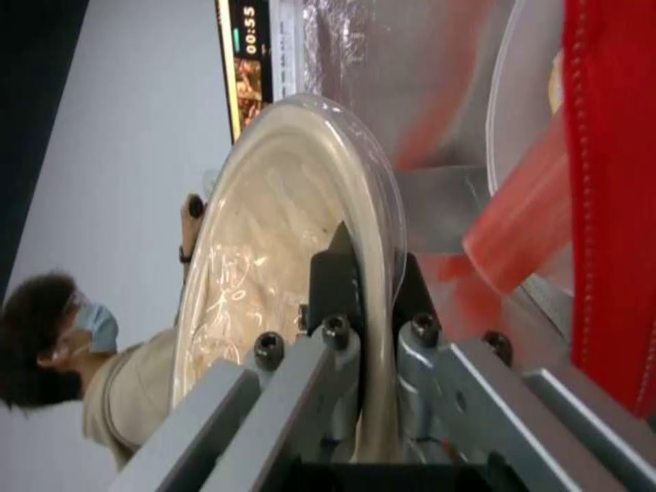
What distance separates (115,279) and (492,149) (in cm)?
310.6

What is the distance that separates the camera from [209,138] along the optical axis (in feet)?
11.19

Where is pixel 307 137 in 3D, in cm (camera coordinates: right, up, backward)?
(-1.0, 3.8, -15.5)

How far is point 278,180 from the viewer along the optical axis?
0.18 metres

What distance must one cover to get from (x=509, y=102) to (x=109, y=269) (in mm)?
3190

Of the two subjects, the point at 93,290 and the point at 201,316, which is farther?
the point at 93,290

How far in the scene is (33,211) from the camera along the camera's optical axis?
2.91m

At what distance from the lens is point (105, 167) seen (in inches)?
124.50

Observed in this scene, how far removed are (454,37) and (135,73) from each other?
4217 millimetres

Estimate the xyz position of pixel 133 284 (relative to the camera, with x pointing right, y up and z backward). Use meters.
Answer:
(-1.631, -0.247, -2.763)

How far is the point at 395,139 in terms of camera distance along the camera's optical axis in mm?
376

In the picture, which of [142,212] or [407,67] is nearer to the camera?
[407,67]

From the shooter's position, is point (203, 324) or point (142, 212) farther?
point (142, 212)

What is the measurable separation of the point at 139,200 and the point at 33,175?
102.0cm

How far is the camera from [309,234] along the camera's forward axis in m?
0.17

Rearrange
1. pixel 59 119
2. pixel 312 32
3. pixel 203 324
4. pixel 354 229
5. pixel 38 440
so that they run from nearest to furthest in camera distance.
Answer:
pixel 354 229 → pixel 203 324 → pixel 312 32 → pixel 38 440 → pixel 59 119

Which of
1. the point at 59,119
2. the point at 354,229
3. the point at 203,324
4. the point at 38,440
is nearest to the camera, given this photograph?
the point at 354,229

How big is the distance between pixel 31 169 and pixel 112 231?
980 mm

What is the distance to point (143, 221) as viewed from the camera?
2989mm

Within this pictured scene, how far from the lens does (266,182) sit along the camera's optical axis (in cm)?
18.8

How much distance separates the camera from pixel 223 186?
204 mm

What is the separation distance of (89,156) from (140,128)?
0.50 metres

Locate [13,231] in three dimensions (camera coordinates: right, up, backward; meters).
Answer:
(-2.686, 0.087, -2.798)
